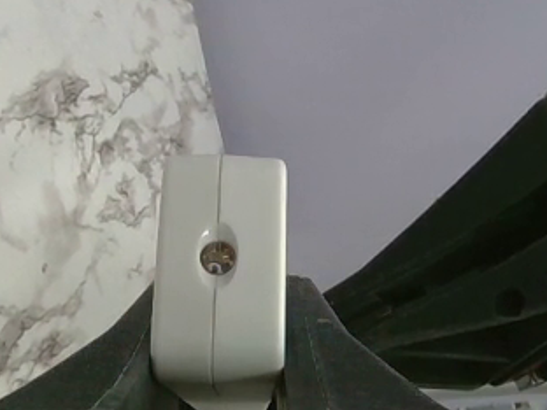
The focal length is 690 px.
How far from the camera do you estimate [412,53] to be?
76.9 cm

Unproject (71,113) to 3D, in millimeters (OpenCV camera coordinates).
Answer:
(-140, -64, 472)

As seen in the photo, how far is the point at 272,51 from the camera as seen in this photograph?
2.609 ft

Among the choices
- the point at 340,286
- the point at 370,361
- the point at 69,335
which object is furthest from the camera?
the point at 69,335

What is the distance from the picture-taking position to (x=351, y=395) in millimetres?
85

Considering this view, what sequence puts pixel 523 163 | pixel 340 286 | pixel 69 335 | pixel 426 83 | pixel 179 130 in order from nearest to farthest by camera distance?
pixel 523 163
pixel 340 286
pixel 69 335
pixel 179 130
pixel 426 83

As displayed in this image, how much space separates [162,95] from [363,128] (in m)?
0.264

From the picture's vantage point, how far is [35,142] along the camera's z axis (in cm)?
42.6

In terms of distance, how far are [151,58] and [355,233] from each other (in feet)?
1.136

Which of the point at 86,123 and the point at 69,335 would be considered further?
the point at 86,123

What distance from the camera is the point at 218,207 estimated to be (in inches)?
4.14

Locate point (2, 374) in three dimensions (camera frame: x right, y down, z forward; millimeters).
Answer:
(-145, 90, 362)

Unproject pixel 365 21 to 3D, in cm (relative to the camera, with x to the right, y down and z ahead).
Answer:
(10.3, -20.5, 76.8)

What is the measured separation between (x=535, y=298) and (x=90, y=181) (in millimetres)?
357

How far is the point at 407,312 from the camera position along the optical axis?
212mm

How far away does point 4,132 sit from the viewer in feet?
1.294

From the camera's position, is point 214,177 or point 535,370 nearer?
point 214,177

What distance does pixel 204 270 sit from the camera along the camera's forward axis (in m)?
0.102

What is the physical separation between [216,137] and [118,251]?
0.298 metres

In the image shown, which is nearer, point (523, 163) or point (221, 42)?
point (523, 163)

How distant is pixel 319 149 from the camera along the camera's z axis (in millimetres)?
819

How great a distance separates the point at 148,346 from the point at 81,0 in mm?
459

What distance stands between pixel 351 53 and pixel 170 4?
212 mm
